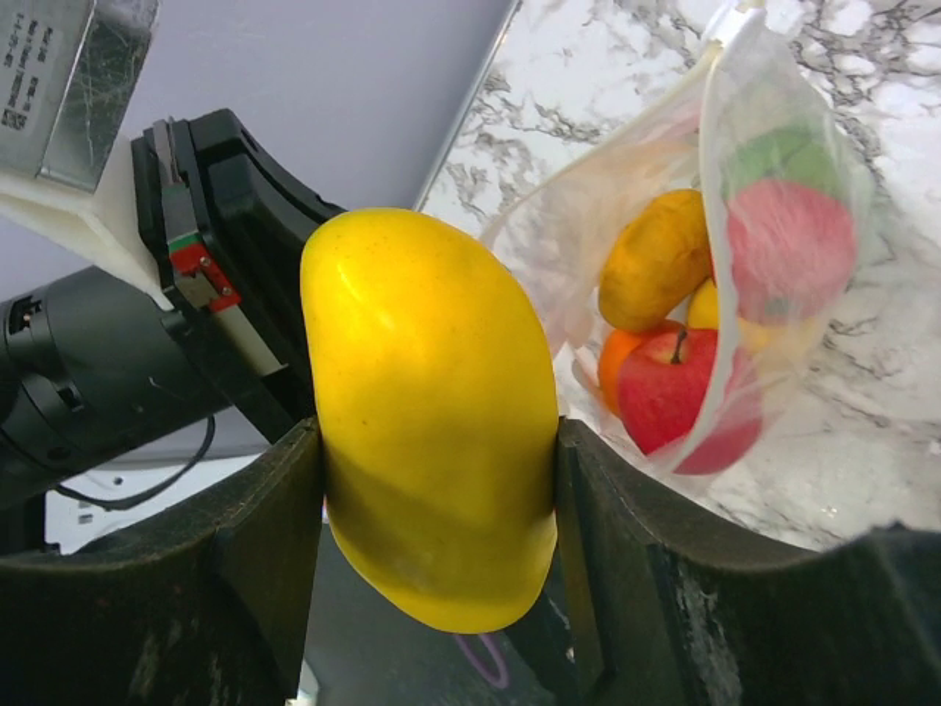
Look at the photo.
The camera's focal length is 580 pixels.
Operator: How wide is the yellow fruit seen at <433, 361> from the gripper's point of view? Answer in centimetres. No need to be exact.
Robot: Looks like 5 centimetres.
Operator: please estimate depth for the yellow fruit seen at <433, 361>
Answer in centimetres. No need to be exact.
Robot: 11 centimetres.
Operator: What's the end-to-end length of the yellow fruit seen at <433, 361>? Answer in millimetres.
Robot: About 98 millimetres.
